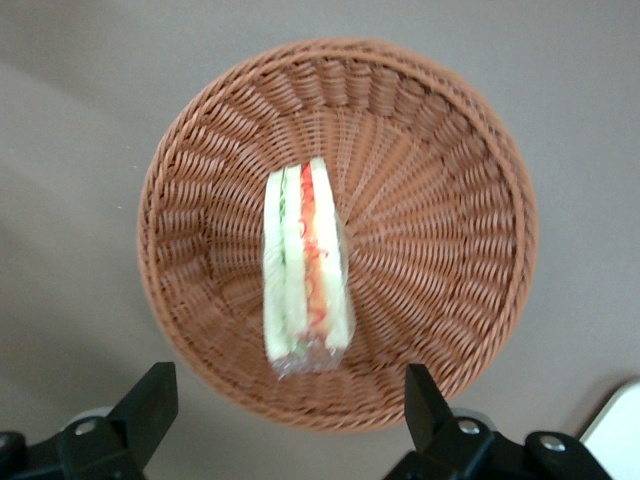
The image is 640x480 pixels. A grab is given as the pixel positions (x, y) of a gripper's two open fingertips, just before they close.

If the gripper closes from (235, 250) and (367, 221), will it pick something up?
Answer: Yes

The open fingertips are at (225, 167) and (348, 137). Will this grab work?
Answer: No

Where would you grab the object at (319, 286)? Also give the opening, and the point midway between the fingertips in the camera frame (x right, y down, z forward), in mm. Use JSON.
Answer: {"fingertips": [[249, 271], [359, 251]], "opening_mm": 71, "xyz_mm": [-12, 10, 245]}

